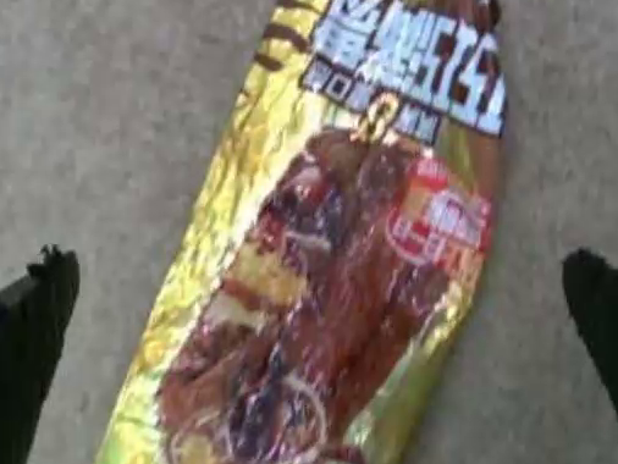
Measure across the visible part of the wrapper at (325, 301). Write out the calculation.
Physical size: about 7.3 cm
Edges: (181, 244), (449, 350)
Size in the image = sqrt((449 - 181)^2 + (350 - 244)^2) = 288 px
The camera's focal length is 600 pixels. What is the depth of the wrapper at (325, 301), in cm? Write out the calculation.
Depth = focal length * physical size / size in the image = 600 * 7.3 / 288 = 15.2 cm
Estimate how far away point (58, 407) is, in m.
0.196
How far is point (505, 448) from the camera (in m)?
0.145
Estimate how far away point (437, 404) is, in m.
0.152
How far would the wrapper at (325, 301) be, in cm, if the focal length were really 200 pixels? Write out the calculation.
Depth = focal length * physical size / size in the image = 200 * 7.3 / 288 = 5.1 cm
